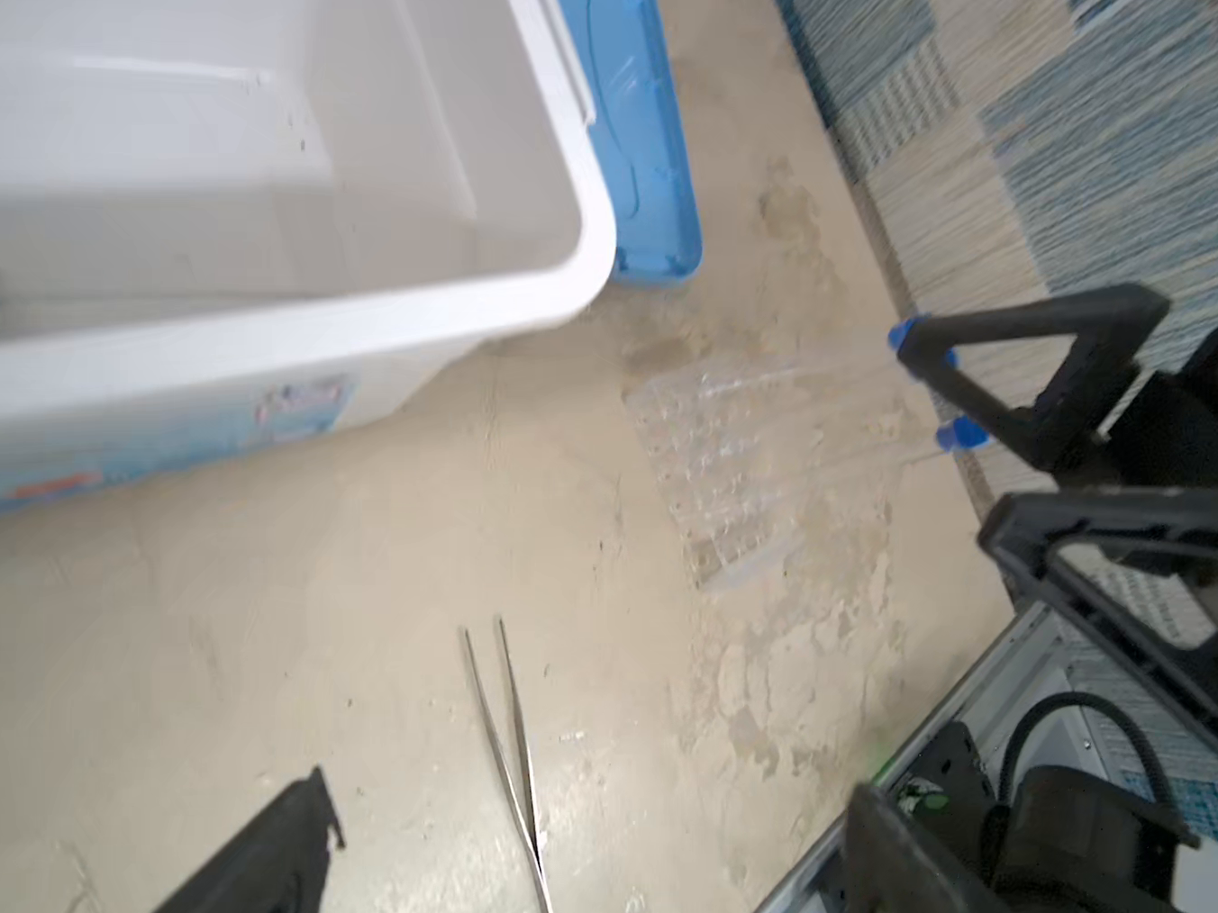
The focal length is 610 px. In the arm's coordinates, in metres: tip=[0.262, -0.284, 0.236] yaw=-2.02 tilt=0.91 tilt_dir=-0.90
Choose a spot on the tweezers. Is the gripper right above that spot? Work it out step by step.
Tweezers: at (522, 804)
Spot straight below the gripper: (341, 738)
Offset right in the image ~ 0.091 m
Offset up in the image ~ -0.033 m
Image right, in the arm's axes = (cos(yaw), sin(yaw)) = (cos(-2.02), sin(-2.02)) = (-0.434, -0.901)
Image up, in the arm's axes = (-sin(yaw), cos(yaw)) = (0.901, -0.434)
Move = offset right * image right + offset up * image up = 0.091 * (-0.434, -0.901) + (-0.033) * (0.901, -0.434) = (-0.069, -0.068) m
Goal = tip + move = (0.262, -0.284) + (-0.069, -0.068) = (0.193, -0.352) m
Length of the move = sqrt((-0.069)**2 + (-0.068)**2) = 0.097 m
Lined up (within 0.02 m)? 0.097 >= 0.02, so no
